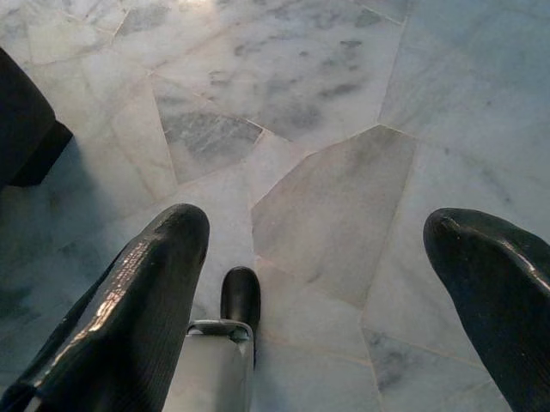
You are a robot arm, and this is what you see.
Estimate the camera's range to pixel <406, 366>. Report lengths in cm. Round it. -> Approx. 60 centimeters.
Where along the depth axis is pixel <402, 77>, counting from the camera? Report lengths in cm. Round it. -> Approx. 70 centimeters.
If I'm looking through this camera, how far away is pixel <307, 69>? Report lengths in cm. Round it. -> Approx. 70 centimeters.
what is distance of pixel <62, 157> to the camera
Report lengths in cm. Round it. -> Approx. 69 centimeters.
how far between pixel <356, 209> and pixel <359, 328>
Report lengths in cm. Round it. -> Approx. 21 centimeters.
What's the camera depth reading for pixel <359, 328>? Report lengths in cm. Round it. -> Approx. 62 centimeters.
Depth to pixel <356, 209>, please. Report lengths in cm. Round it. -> Approx. 65 centimeters.
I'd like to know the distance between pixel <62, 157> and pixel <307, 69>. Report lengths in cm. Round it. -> Approx. 53 centimeters.
